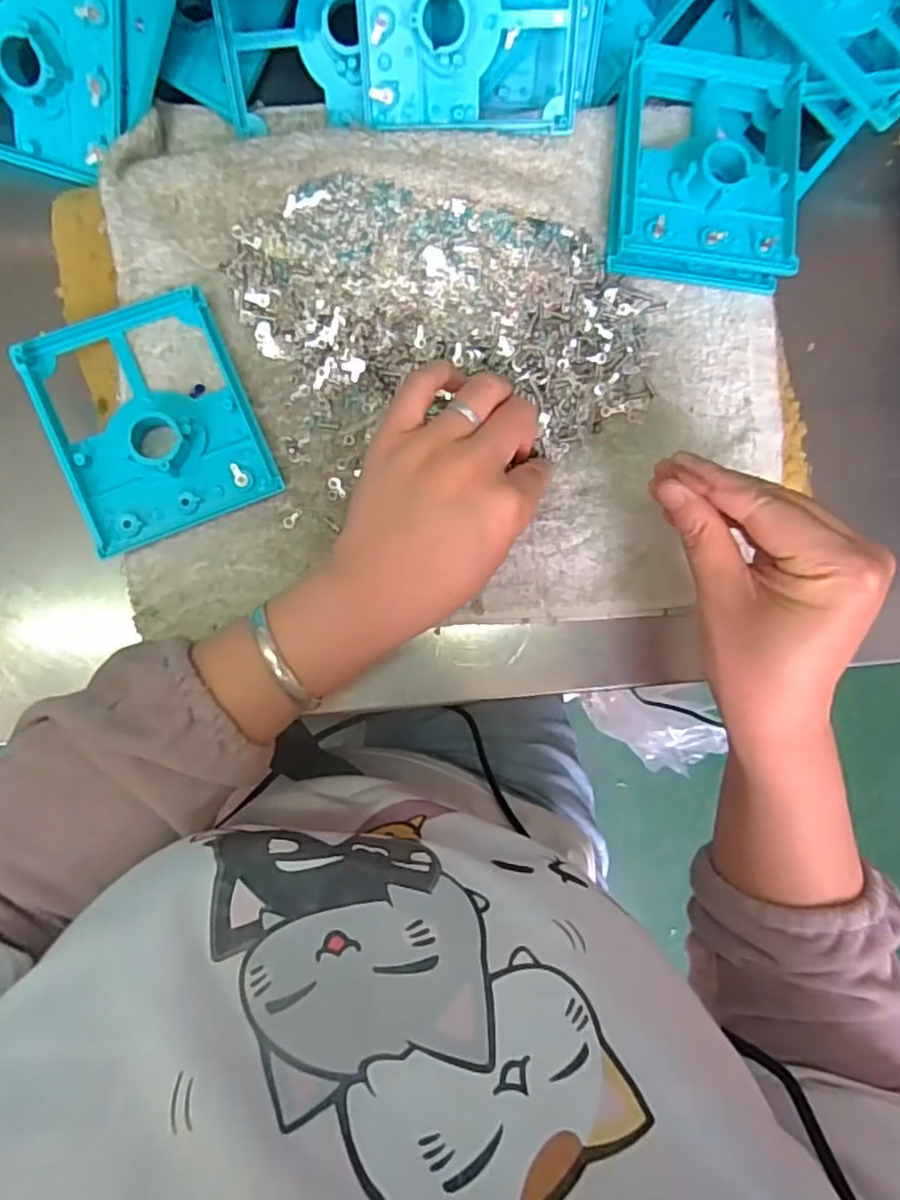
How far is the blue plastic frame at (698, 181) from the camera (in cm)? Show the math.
Edge pixels: (703, 51), (703, 285)
Actual size ≈ 12.8 cm
Size in the image = 285 - 51 = 234 px
Focal length ≈ 670 px
Depth = focal length × actual size / size in the image = 670 × 12.8 / 234 = 36.6 cm
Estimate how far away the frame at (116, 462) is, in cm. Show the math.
Edge pixels: (102, 315), (192, 528)
Actual size ≈ 11.7 cm
Size in the image = √((192 - 102)² + (528 - 315)²) = 231 px
Depth = focal length × actual size / size in the image = 670 × 11.7 / 231 = 33.9 cm
